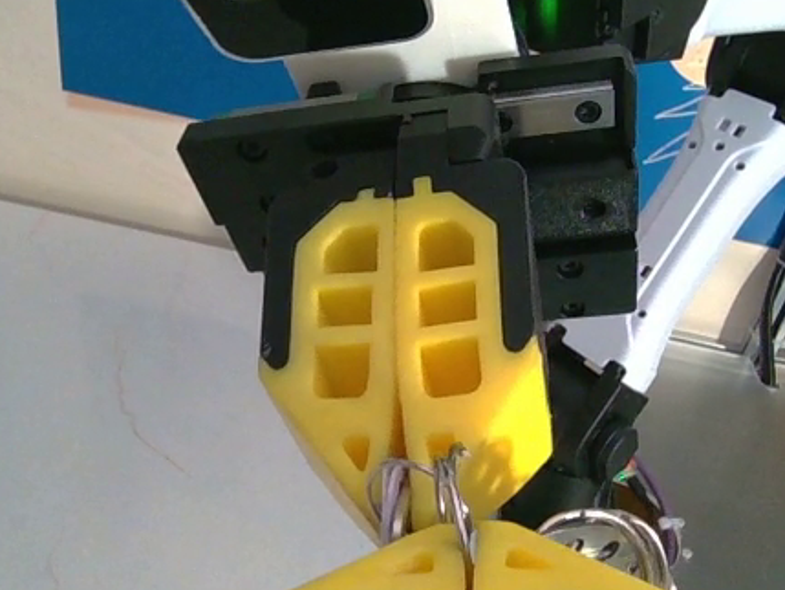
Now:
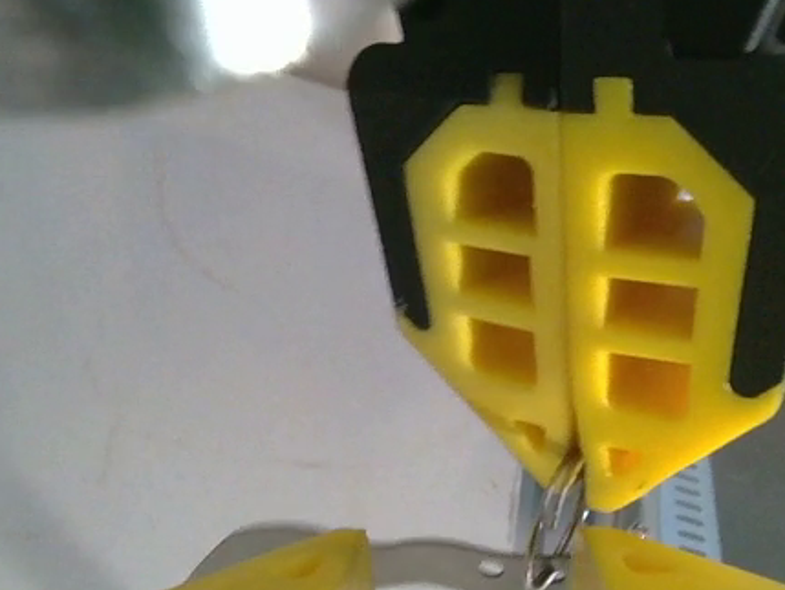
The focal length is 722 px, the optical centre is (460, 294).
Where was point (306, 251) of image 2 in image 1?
[261, 425]
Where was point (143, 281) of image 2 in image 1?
[104, 472]
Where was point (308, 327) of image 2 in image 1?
[265, 501]
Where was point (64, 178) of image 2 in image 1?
[27, 376]
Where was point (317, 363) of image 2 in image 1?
[275, 537]
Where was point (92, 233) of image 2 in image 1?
[53, 429]
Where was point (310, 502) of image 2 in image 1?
out of view
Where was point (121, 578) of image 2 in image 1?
out of view
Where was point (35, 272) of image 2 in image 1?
out of view
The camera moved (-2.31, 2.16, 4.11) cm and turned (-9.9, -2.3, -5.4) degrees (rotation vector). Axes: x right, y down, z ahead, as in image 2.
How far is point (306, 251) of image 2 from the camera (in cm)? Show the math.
Match in image 1: (261, 425)
Lens distortion: small
Without the rotation = (261, 425) rotated by (9.9, 2.3, 5.4) degrees = (289, 281)
Disparity in y = 281 - 251 = 30 px
Pixels from centre = 281 - 294 = -13 px
Depth = (focal length * move down - pixels from centre * move ahead) / disparity = (722 * 2.16 - (-13) * 4.11) / 30 = (1559.52 - (-53.43)) / 30 = 1612.95 / 30 = 53.8 cm
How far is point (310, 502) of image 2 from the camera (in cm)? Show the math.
Match in image 1: out of view, so can't triangulate
Depth ~ 38.9 cm
